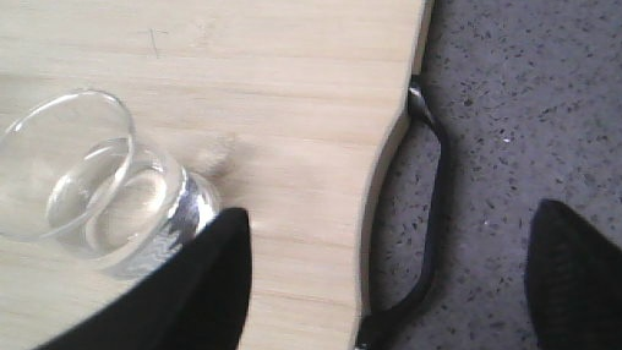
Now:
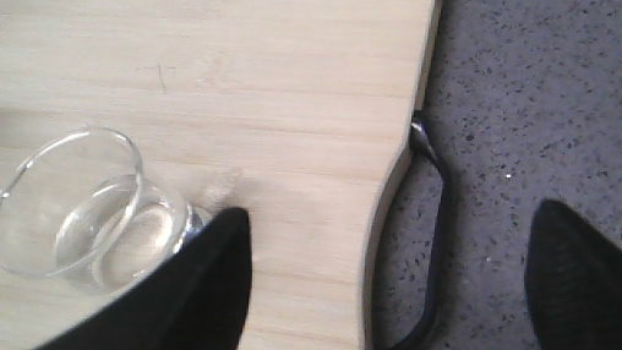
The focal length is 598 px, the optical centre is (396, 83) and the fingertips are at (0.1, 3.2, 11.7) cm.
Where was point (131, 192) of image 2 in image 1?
[124, 156]
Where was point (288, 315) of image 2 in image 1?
[285, 278]
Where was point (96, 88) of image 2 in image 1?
[87, 54]
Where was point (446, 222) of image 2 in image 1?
[444, 187]
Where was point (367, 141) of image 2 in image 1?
[364, 105]
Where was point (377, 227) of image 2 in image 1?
[375, 191]
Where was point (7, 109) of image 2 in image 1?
out of view
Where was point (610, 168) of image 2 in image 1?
[610, 132]
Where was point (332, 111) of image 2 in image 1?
[328, 76]
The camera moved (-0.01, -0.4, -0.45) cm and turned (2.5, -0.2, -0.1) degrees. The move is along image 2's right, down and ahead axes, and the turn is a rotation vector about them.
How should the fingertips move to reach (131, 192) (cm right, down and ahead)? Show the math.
Same point in image 1: (124, 156)
Lens distortion: small, but the parallax is too slight for a reliable depth
Depth by eye ≈ 21.8 cm
Right of the camera = (x - centre x) · depth / focal length = (131 - 396) · 21.8 / 598 = -9.7 cm
Down from the camera = (y - centre y) · depth / focal length = (192 - 83) · 21.8 / 598 = 4.0 cm
Offset = (right, down, depth) - fingertips = (-9.7, 4.0, 21.8) - (0.1, 3.2, 11.7) = (-9.8, 0.8, 10.1) cm
Between the fingers? no
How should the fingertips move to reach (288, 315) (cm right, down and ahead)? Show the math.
Same point in image 1: (285, 278)
Lens distortion: small
With the camera's turn undone = (285, 278) rotated by (-2.5, 0.2, 0.1) degrees = (285, 307)
Disparity in y = 307 - 315 = -8 px, too small to triangulate
Depth by eye ≈ 20.8 cm
Right of the camera = (x - centre x) · depth / focal length = (288 - 396) · 20.8 / 598 = -3.8 cm
Down from the camera = (y - centre y) · depth / focal length = (315 - 83) · 20.8 / 598 = 8.1 cm
Offset = (right, down, depth) - fingertips = (-3.8, 8.1, 20.8) - (0.1, 3.2, 11.7) = (-3.9, 4.9, 9.1) cm
Between the fingers? no
